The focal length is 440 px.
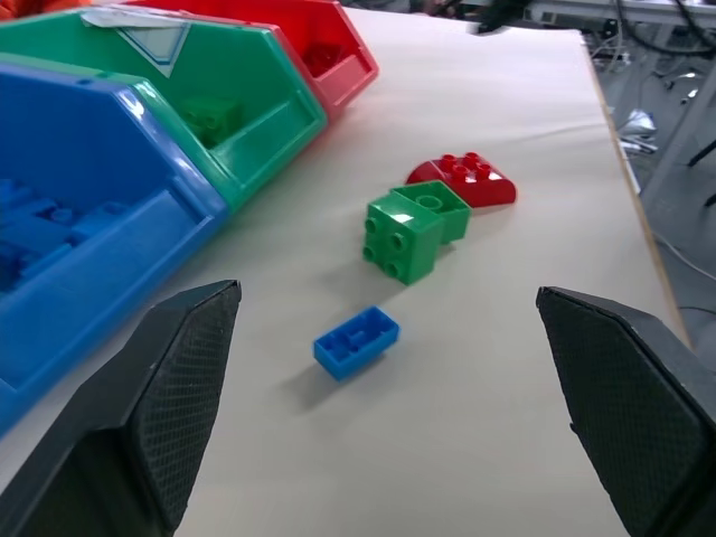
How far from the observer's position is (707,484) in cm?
5.7

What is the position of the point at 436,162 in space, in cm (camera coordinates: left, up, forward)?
(-4.9, 6.7, 27.3)

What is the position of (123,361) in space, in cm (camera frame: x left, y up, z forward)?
(3.4, -1.3, 6.4)

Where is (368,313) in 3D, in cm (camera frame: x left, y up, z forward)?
(-0.5, -1.7, 17.4)

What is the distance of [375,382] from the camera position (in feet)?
0.550

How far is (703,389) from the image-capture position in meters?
0.060

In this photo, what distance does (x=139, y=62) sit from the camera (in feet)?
0.956

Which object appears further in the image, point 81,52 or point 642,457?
point 81,52

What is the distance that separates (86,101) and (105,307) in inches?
3.42

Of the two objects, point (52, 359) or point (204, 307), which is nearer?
point (204, 307)

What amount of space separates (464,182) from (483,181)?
12mm

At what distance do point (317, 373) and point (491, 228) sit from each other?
0.451ft

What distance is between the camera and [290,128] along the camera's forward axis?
25.3 centimetres

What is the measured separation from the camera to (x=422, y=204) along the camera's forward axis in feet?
0.774

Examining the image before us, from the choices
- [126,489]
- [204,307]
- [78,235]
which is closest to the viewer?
[126,489]

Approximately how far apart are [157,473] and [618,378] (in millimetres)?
73

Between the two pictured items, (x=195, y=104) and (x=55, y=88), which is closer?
(x=55, y=88)

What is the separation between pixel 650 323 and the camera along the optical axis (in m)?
0.073

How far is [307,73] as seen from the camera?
27.9cm

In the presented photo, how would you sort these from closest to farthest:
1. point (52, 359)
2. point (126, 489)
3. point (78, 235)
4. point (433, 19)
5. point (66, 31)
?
point (126, 489)
point (52, 359)
point (78, 235)
point (66, 31)
point (433, 19)

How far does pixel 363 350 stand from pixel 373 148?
201 mm

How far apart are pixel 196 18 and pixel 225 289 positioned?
0.261 m

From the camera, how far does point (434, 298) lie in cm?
20.6
